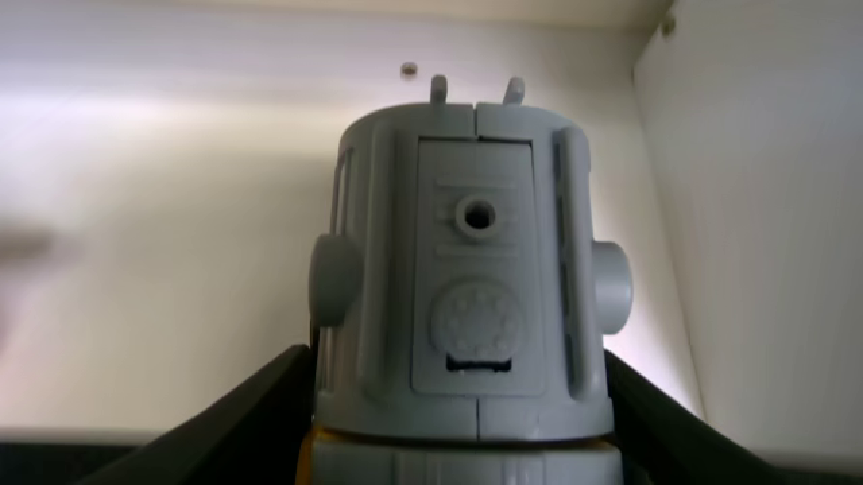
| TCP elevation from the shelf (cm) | 5.4 |
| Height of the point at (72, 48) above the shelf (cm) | 0.0 |
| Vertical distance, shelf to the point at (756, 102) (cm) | 4.9 |
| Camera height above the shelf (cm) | 15.6 |
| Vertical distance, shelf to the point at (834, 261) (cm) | 5.4 |
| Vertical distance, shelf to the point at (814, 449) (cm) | 3.0 |
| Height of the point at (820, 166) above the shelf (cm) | 6.1 |
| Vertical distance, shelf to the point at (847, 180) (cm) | 6.5 |
